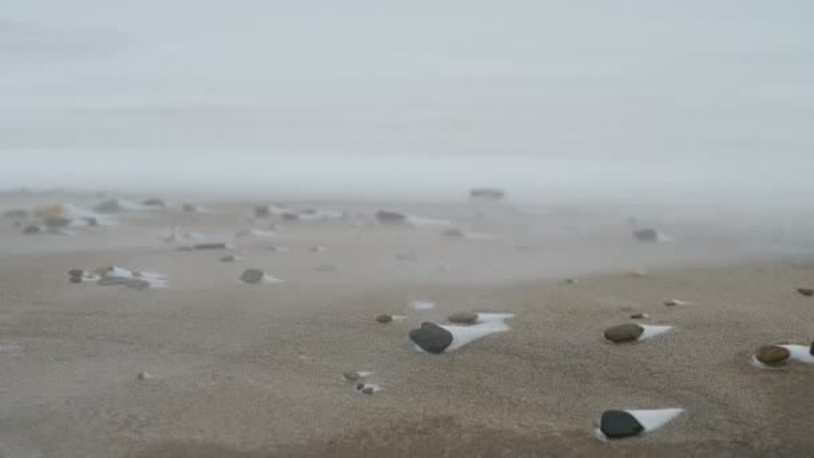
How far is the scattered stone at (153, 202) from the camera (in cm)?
610.5
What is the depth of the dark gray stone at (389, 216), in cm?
542.6
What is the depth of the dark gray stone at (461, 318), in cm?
249.0
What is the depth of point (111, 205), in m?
5.781
